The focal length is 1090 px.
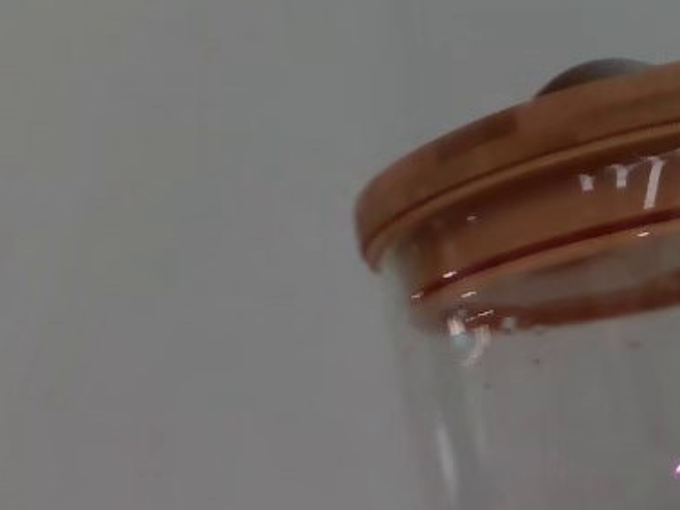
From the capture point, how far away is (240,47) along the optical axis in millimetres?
466

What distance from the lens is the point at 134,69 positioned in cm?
47.7

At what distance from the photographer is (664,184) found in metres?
0.240

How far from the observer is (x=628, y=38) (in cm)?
42.3

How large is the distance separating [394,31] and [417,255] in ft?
0.623

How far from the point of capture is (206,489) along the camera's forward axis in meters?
0.463

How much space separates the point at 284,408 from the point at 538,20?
189 mm

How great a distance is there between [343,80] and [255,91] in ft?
0.127

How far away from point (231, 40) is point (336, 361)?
5.65 inches

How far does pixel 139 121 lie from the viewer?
1.565ft

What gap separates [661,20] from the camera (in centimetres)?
42.1

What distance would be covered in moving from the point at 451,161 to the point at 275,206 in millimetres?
213

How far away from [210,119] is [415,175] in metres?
0.221

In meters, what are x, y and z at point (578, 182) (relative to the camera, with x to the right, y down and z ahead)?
(0.053, -0.016, 0.243)

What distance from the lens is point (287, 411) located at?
0.457 metres

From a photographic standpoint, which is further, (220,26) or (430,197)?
(220,26)

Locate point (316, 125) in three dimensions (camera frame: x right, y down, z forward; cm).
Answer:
(-1.0, -5.4, 45.7)

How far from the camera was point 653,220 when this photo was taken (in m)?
0.242

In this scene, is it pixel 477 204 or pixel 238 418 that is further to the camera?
pixel 238 418

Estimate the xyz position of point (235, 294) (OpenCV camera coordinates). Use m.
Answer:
(-0.045, 0.017, 0.465)

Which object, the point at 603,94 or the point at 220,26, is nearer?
the point at 603,94
